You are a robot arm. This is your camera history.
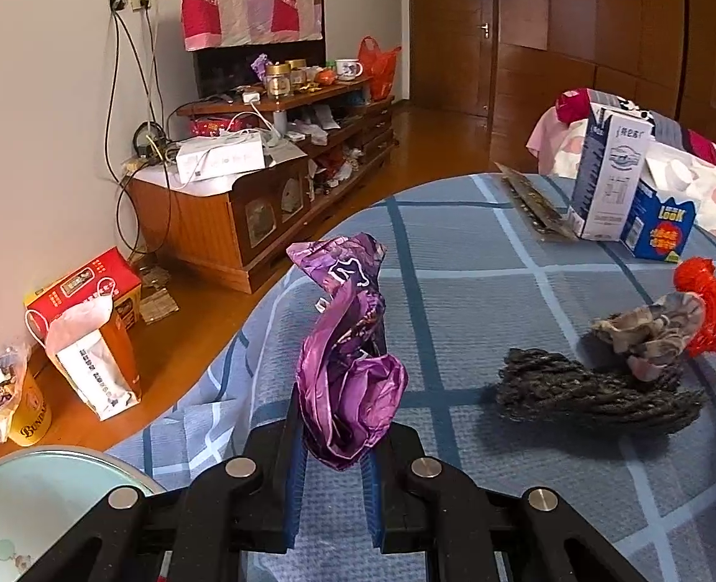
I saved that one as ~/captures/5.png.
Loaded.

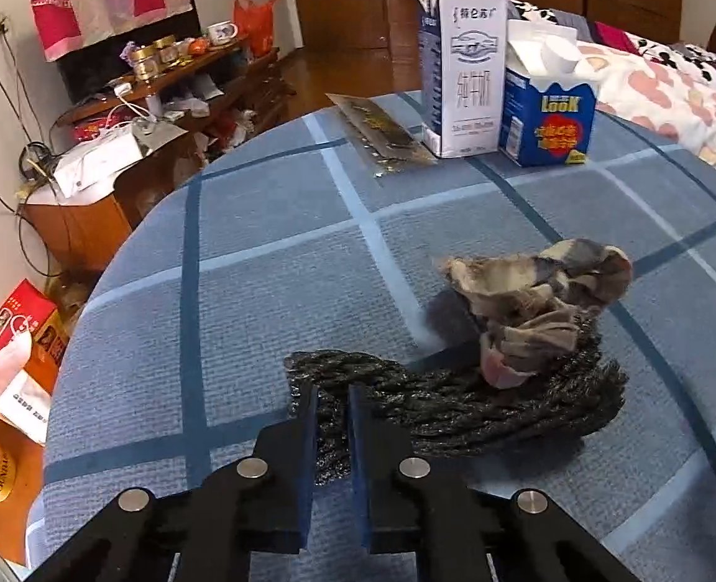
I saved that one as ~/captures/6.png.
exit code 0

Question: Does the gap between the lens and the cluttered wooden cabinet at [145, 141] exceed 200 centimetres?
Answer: no

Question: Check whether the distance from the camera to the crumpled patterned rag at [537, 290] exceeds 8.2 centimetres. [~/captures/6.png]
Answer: yes

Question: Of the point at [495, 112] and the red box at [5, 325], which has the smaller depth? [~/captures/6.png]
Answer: point at [495, 112]

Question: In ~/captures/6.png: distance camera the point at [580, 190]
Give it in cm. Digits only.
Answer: 24.6

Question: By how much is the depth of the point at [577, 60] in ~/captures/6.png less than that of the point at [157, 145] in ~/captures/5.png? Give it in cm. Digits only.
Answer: 91.9

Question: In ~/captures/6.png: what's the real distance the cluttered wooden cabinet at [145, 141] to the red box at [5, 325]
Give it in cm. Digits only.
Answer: 65.2

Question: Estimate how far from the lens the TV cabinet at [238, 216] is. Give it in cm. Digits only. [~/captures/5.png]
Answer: 107.1

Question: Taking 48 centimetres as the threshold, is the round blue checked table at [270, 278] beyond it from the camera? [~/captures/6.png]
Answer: no

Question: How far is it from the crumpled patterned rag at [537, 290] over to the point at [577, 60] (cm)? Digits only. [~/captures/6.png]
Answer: 22.0

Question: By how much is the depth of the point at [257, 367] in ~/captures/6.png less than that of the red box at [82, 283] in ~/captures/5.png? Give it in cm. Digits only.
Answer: 71.9

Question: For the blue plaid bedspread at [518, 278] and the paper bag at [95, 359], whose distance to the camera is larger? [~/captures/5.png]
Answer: paper bag

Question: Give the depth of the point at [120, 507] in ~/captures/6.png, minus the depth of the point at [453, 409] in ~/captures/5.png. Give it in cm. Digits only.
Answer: -12.7

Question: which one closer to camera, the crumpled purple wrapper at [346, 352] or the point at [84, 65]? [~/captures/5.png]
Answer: crumpled purple wrapper at [346, 352]

